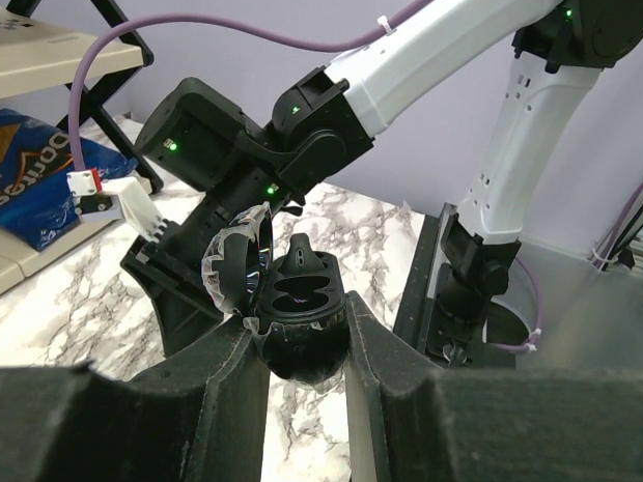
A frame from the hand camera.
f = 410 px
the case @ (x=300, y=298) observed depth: 11.9cm
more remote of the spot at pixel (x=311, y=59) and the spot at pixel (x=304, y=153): the spot at pixel (x=311, y=59)
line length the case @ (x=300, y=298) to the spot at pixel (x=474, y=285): 42.7cm
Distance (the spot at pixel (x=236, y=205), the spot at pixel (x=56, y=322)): 27.9cm
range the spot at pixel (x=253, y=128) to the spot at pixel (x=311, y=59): 49.5cm
